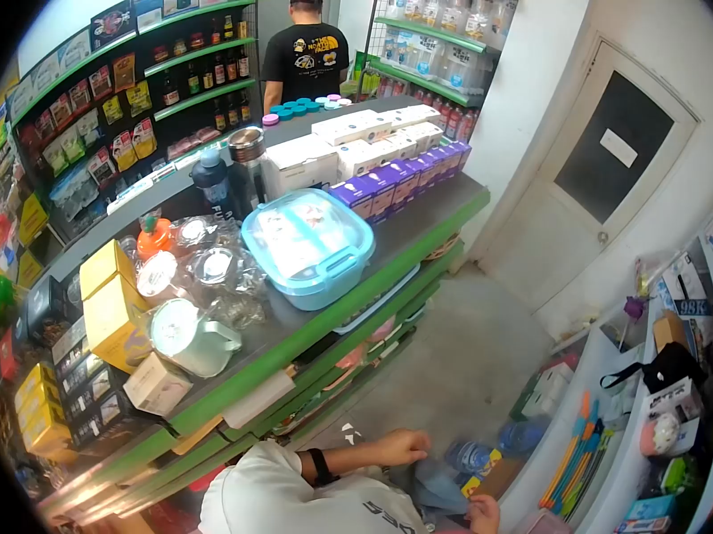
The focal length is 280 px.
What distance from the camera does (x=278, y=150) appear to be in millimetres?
454

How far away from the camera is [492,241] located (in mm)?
1644

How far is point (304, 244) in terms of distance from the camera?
38.3cm

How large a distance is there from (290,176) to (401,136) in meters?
0.27

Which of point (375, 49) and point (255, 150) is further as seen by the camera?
point (375, 49)

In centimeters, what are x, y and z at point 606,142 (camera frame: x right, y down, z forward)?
(120.0, -61.3, 80.1)

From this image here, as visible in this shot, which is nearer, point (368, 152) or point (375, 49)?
point (368, 152)

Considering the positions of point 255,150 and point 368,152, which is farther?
point 368,152

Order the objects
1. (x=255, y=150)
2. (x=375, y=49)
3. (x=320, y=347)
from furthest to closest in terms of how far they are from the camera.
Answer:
1. (x=375, y=49)
2. (x=320, y=347)
3. (x=255, y=150)

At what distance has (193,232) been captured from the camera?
371 mm

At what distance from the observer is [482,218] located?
1573 mm

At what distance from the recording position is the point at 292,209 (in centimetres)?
43.0

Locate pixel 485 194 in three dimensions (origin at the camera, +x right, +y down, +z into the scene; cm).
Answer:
(33.1, -19.0, 63.7)

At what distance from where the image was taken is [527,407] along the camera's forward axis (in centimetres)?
115.6

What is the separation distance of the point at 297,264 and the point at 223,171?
0.712 ft

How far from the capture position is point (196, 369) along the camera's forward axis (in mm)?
308

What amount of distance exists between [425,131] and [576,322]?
5.208ft

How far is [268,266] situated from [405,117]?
49.7 centimetres

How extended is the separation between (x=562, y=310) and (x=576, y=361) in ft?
1.29

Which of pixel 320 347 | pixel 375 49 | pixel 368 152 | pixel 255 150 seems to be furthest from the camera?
pixel 375 49

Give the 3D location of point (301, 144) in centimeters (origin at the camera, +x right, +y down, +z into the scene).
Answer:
(-10.6, -23.1, 47.5)

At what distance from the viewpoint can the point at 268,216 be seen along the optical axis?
422 mm

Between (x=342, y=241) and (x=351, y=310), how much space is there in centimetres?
15.3
